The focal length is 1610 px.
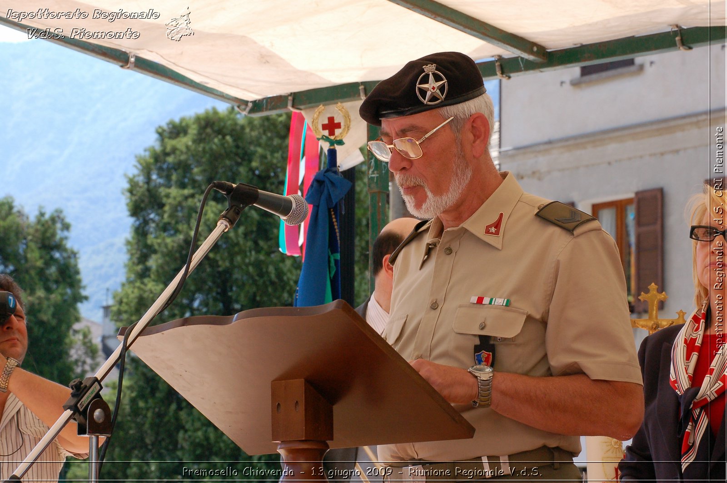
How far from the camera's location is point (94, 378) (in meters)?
3.55

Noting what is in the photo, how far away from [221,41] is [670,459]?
3512 mm

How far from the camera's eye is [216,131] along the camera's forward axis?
41375 mm

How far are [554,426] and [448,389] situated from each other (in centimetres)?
31

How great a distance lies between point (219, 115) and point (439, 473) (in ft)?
124

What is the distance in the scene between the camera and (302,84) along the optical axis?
918 cm

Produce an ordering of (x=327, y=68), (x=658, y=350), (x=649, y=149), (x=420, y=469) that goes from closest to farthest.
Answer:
(x=420, y=469) → (x=658, y=350) → (x=327, y=68) → (x=649, y=149)

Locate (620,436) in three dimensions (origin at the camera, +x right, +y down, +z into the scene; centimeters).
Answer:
(59, 45, 370)

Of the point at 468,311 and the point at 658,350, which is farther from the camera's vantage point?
the point at 658,350

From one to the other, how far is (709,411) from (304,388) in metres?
2.60

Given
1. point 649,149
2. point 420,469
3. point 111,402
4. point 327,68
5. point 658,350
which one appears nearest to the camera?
point 420,469

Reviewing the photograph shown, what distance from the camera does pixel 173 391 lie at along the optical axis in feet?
116

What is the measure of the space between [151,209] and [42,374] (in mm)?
6068

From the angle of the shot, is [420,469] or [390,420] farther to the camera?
[420,469]

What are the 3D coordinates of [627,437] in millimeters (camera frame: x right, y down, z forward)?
(609, 452, 3715)

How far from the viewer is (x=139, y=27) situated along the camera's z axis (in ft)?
24.9

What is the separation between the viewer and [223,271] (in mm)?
38375

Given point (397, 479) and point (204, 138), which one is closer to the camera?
point (397, 479)

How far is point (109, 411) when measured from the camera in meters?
3.60

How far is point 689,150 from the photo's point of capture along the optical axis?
100 ft

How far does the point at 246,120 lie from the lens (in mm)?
40187

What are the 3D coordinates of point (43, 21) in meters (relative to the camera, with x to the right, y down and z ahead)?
(-1.42, -0.98, 7.15)

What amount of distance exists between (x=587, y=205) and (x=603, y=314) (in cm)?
3070
